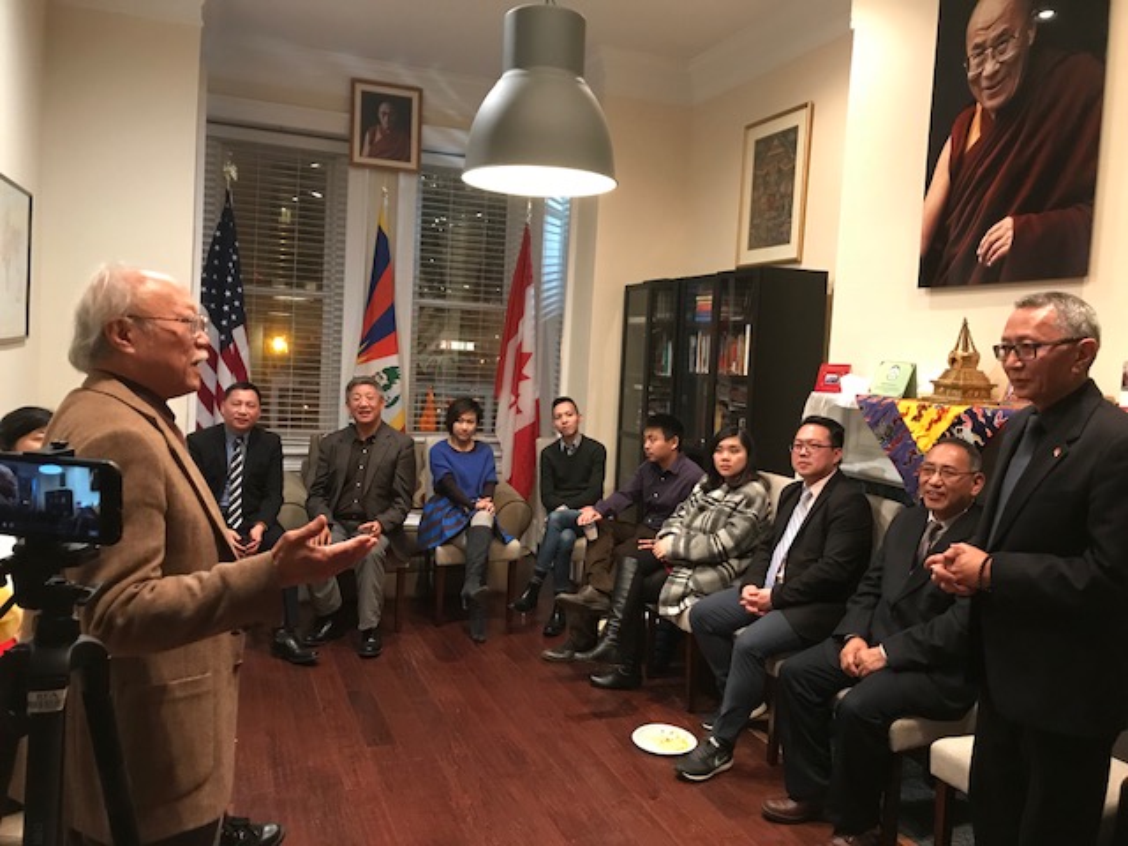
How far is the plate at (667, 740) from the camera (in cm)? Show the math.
Endpoints: (630, 737), (697, 743)
Actual size ≈ 26.0 cm
Size in the image = sqrt((697 - 630)^2 + (743 - 737)^2) = 67 px
Focal length ≈ 910 px
Depth = focal length * actual size / size in the image = 910 * 26.0 / 67 = 353.1 cm
